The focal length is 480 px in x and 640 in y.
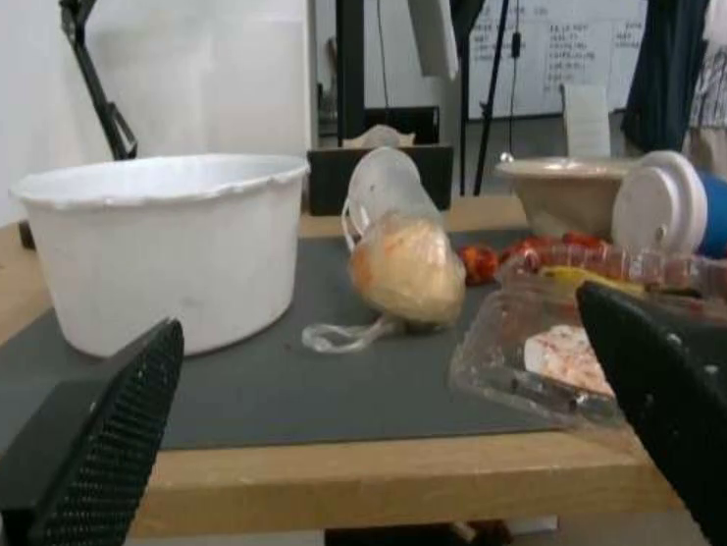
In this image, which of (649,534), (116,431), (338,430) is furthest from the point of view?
(649,534)

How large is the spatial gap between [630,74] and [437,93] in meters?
1.031

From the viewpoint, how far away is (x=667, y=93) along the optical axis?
1.468 m

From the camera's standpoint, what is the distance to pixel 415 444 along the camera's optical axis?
0.783 feet

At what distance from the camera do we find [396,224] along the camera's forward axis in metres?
0.355

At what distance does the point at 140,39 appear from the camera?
76.0 cm

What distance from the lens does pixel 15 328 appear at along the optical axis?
36.6cm

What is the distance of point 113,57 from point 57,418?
0.823 meters

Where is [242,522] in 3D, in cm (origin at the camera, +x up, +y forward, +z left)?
(-8.6, 21.6, 5.5)

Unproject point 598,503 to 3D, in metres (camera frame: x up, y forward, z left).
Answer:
(-0.080, 0.228, -0.109)

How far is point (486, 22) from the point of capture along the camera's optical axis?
253.3 cm

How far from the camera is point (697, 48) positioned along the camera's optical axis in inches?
57.23

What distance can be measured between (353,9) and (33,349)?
0.754m

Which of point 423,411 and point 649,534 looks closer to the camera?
point 423,411

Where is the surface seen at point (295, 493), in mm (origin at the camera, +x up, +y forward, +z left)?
(-75, 216, 31)

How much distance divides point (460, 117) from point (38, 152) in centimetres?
207.4

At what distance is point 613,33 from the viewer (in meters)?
2.605

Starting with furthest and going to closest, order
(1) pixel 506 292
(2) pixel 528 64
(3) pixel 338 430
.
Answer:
(2) pixel 528 64
(1) pixel 506 292
(3) pixel 338 430

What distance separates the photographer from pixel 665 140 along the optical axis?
58.77 inches

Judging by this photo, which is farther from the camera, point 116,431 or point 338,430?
point 338,430

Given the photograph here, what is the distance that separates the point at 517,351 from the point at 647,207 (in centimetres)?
22.7

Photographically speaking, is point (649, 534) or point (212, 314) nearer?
point (212, 314)

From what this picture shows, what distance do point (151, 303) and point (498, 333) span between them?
0.712 ft
